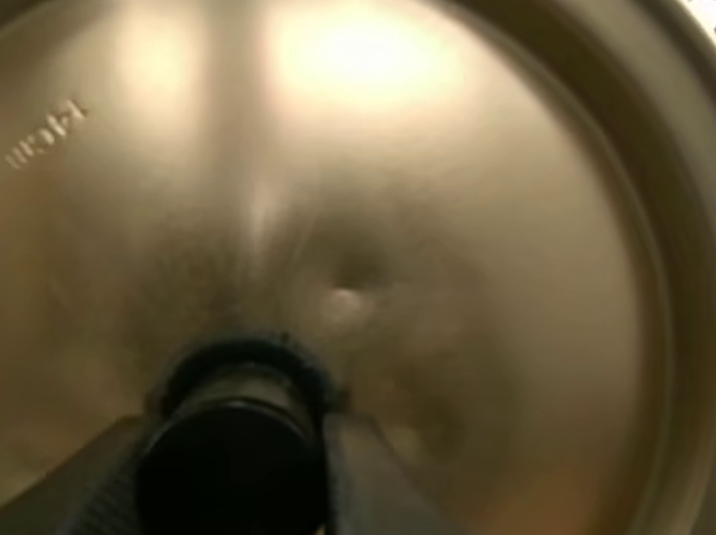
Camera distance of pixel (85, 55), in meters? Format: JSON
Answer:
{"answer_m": 0.137}
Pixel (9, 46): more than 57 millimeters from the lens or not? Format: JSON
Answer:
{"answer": true}
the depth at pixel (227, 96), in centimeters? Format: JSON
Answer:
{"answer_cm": 13.7}
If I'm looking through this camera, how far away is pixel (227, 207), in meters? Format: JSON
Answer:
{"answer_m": 0.139}
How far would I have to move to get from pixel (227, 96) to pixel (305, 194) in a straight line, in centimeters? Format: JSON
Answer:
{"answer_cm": 2.0}
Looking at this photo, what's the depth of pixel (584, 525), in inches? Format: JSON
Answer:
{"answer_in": 5.8}
